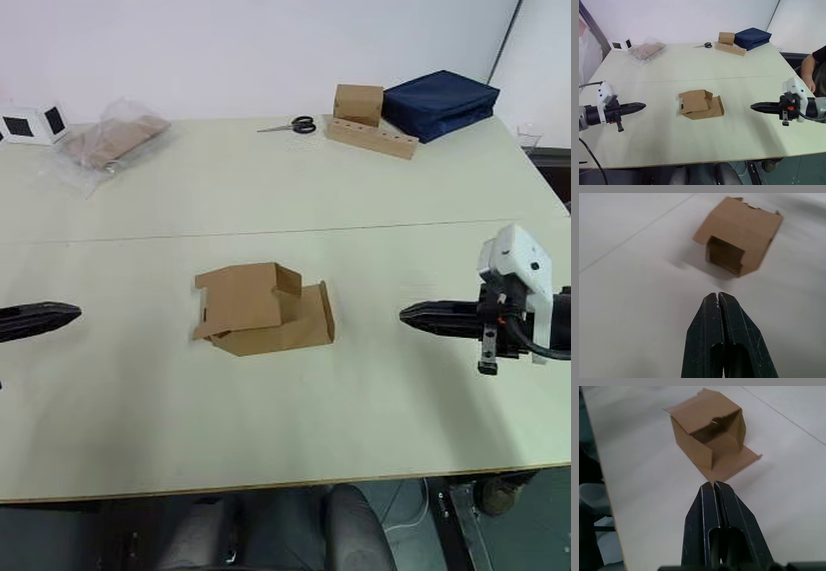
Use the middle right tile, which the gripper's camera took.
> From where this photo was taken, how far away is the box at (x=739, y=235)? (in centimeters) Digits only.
21.0
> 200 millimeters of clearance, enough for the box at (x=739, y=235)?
Yep.
